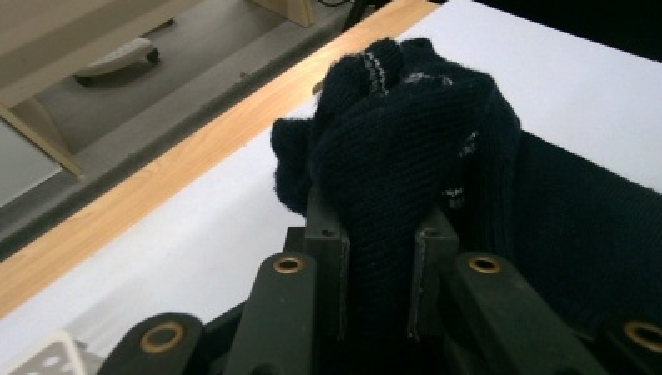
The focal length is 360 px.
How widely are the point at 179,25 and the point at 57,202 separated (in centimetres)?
109.0

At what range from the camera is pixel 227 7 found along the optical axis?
74.42 inches

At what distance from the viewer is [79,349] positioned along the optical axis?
0.238m

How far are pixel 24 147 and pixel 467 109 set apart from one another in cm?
148.3

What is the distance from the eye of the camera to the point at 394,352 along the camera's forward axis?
88mm

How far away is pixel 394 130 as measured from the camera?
0.275 ft

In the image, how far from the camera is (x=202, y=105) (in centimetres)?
145.0

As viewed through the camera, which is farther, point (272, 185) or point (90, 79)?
point (90, 79)

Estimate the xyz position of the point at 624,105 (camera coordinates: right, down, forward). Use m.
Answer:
(0.306, -0.085, 0.375)

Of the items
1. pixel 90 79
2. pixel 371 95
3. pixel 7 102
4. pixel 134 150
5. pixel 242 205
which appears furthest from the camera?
pixel 90 79

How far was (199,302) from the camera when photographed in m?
0.326

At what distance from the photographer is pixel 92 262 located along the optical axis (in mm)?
370

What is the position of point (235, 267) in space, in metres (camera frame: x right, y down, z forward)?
(-0.090, 0.076, 0.341)

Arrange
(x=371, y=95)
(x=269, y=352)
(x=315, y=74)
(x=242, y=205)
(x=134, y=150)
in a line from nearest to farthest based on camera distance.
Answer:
(x=269, y=352), (x=371, y=95), (x=242, y=205), (x=315, y=74), (x=134, y=150)

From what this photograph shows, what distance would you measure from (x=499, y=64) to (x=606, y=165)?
0.175m

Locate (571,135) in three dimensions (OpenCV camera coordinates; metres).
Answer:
(0.243, -0.052, 0.366)

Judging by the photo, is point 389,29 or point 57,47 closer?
point 389,29

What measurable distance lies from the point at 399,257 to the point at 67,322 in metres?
0.380

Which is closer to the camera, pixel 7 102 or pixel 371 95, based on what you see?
pixel 371 95

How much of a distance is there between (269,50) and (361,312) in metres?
1.665

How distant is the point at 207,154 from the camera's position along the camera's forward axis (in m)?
0.461

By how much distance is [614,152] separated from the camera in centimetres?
34.7

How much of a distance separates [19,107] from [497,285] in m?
1.621
